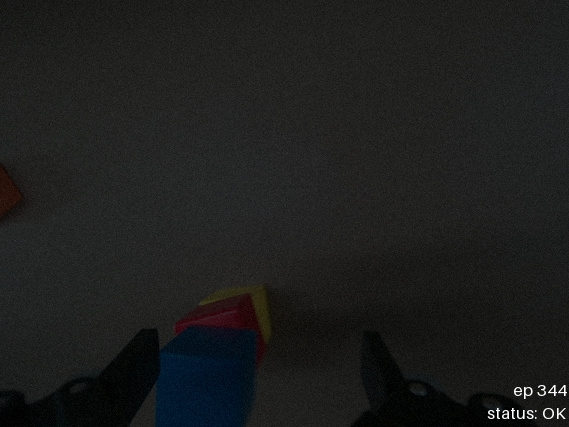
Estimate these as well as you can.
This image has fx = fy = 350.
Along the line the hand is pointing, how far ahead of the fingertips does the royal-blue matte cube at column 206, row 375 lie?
1.2 cm.

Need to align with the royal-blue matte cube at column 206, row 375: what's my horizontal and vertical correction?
Left by 3.1 cm, down by 2.5 cm.

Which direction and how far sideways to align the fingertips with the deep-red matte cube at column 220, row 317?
Left by 3.3 cm.

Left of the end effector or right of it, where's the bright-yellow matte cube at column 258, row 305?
Left.

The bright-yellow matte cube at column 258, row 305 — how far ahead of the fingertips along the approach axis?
12.6 cm.

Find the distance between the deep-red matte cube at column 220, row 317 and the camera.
23.1 cm.

